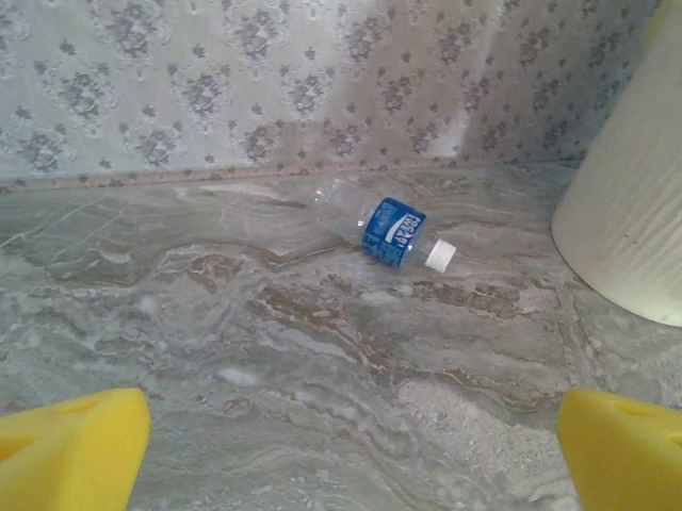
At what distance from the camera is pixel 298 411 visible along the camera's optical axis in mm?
334

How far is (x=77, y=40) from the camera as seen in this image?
0.383m

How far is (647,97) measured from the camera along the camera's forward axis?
15.12 inches

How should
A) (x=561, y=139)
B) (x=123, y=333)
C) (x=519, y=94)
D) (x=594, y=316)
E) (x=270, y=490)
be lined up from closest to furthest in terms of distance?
1. (x=270, y=490)
2. (x=123, y=333)
3. (x=594, y=316)
4. (x=519, y=94)
5. (x=561, y=139)

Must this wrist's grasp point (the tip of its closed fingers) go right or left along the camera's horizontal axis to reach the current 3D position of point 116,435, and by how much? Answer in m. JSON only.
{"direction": "left", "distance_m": 0.047}

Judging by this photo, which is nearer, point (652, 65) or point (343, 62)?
point (652, 65)

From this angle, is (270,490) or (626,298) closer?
(270,490)

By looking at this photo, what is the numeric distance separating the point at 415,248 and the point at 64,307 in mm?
326

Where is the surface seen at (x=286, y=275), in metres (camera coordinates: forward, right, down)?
(0.426, -0.061, 0.019)

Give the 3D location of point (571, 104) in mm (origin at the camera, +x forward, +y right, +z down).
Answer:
(619, 337, -226)

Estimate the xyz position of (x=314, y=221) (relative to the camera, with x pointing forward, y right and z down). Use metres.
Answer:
(0.485, -0.036, -0.039)

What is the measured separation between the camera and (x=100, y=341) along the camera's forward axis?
0.348 meters

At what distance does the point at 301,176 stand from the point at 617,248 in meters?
0.372

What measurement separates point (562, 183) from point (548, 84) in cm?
14.4

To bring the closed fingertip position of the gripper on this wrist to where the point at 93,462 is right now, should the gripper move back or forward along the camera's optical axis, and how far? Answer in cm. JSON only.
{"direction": "back", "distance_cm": 1.7}

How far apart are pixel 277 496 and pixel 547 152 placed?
0.639 m

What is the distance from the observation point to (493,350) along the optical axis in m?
0.400

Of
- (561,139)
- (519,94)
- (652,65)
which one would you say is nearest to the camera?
(652,65)

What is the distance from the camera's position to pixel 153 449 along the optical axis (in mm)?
299

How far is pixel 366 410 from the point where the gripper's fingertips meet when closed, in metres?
0.266

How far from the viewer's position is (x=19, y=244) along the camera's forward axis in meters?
0.402

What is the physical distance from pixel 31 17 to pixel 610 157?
56.5 cm

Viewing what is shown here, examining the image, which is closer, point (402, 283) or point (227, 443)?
point (227, 443)

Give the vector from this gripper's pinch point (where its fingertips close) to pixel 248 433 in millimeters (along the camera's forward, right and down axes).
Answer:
(223, -75, 100)

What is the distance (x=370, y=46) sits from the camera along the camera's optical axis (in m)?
0.467

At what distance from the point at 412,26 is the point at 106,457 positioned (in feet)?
1.639

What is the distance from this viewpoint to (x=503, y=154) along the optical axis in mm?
655
